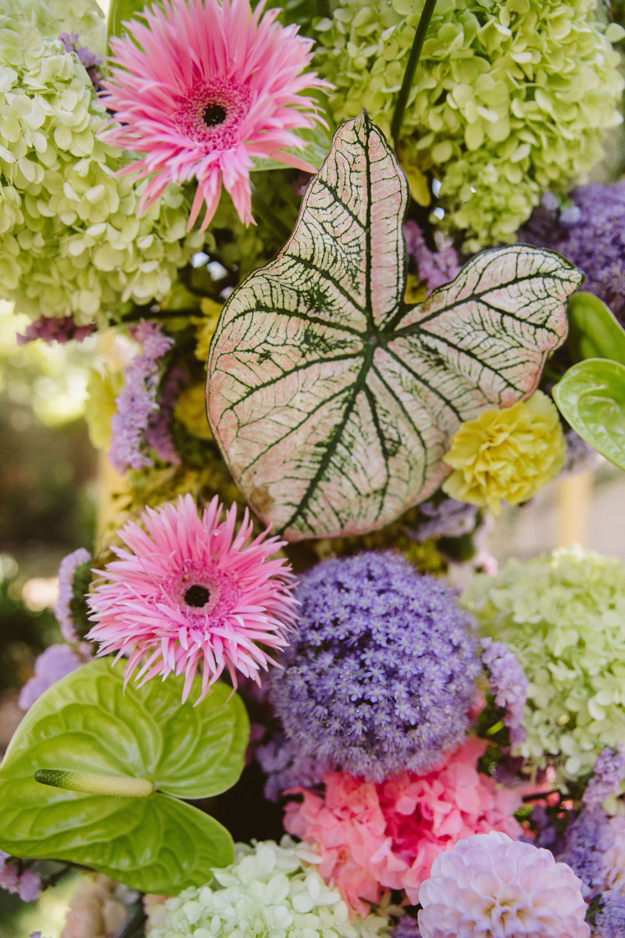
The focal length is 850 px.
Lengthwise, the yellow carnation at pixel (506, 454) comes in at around 6.6cm.
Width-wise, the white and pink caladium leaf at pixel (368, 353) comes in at 16.9cm.
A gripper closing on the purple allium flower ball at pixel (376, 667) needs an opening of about 10.0cm.
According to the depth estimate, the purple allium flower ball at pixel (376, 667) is 36.9cm from the camera.
